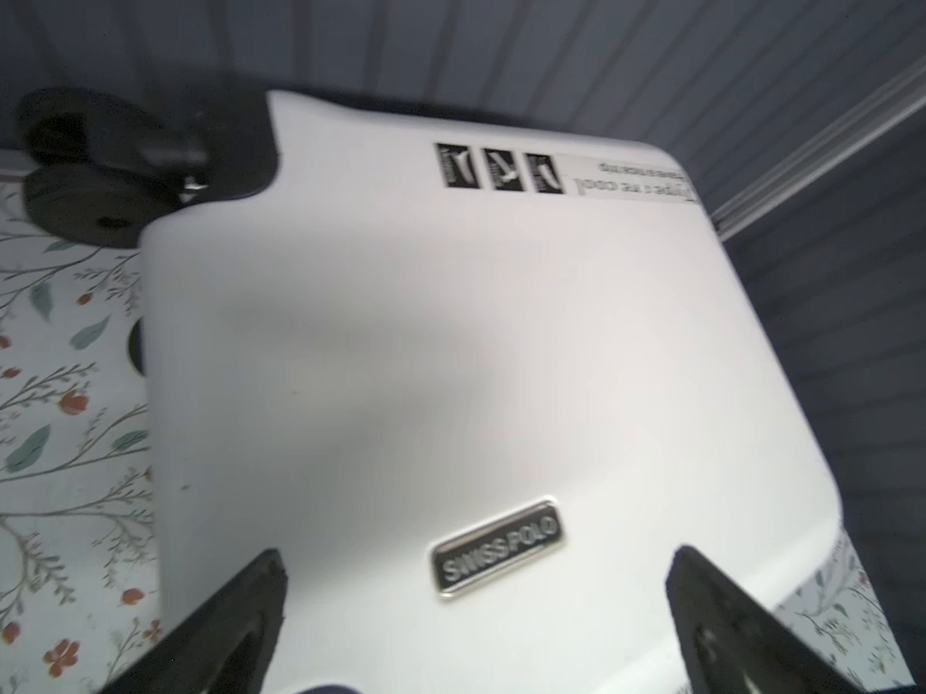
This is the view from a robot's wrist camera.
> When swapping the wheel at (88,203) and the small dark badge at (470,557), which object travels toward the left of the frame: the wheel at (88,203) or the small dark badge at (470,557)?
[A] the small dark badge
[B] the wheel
[A] the small dark badge
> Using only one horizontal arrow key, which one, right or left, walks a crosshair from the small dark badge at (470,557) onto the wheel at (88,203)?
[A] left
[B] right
[A] left
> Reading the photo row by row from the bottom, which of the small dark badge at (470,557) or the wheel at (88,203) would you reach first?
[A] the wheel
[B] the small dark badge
[B] the small dark badge
